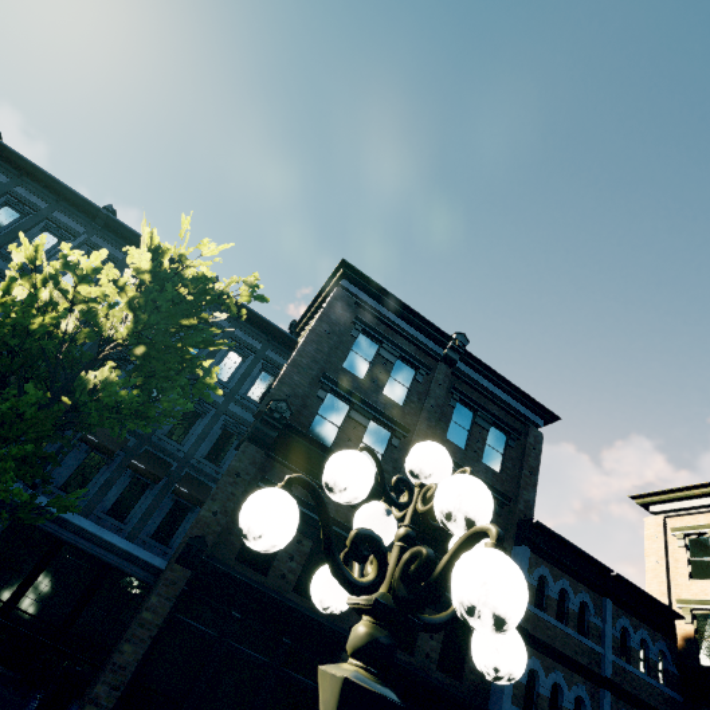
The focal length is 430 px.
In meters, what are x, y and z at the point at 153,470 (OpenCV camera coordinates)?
(-6.61, 3.81, 14.36)

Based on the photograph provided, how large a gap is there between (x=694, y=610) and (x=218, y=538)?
18484mm

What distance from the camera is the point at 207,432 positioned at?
16.4m

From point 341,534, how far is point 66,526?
8.35m

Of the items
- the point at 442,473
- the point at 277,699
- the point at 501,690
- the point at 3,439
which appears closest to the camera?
the point at 442,473

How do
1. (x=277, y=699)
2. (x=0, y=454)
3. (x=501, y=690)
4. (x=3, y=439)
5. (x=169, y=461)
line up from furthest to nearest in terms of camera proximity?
(x=169, y=461) > (x=501, y=690) > (x=277, y=699) > (x=3, y=439) > (x=0, y=454)

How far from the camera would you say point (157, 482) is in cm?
1418

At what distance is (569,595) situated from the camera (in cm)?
1503

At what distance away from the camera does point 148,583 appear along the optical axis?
13.7m

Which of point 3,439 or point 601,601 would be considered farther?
point 601,601

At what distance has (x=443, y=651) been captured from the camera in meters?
13.1

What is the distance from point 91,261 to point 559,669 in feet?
57.3

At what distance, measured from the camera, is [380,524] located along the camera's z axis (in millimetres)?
2304

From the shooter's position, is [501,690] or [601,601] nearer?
[501,690]

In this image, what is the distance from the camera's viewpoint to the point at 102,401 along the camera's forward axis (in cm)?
968

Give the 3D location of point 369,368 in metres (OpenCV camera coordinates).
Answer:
(0.58, 0.52, 16.16)

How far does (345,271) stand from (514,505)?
1116 centimetres

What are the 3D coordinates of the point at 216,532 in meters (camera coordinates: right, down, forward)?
(-3.60, 4.64, 11.39)

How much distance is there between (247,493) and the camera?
1238 centimetres

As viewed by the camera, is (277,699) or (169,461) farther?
(169,461)

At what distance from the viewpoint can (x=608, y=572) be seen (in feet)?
52.5

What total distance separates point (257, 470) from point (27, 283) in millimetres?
7317

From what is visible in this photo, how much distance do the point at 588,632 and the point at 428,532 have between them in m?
6.82
